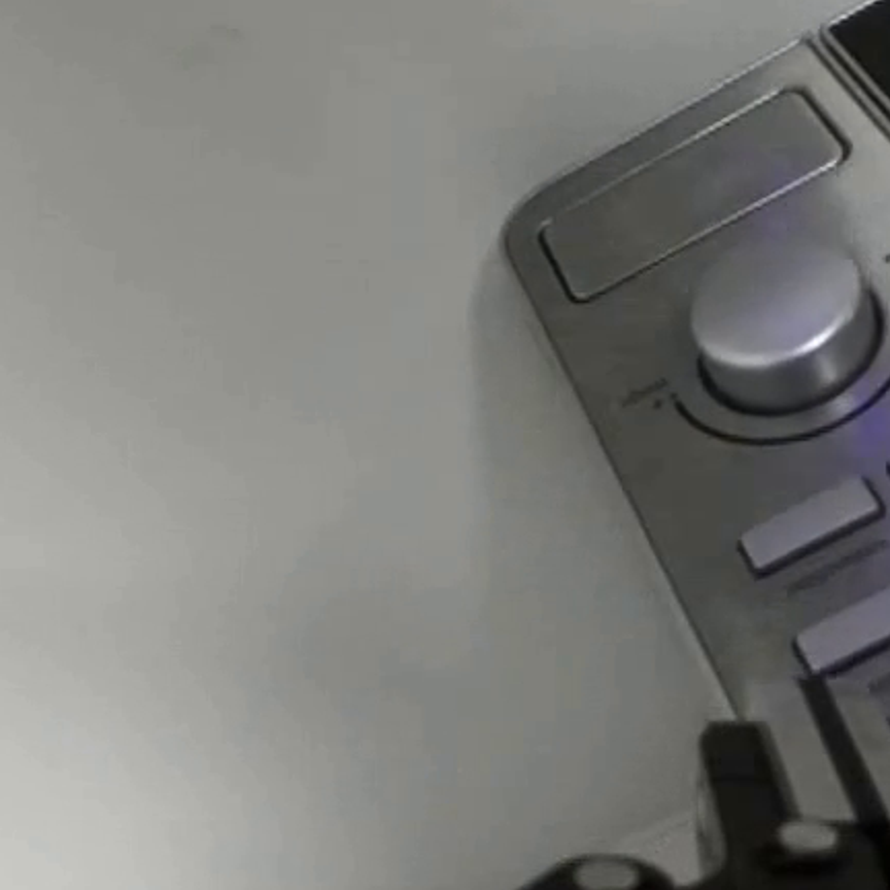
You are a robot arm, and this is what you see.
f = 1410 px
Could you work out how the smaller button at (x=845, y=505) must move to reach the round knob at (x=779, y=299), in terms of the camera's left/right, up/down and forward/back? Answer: Left by 0.8 cm, then up by 3.7 cm, then forward by 1.6 cm.
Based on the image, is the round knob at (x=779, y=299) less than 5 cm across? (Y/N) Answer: Y.
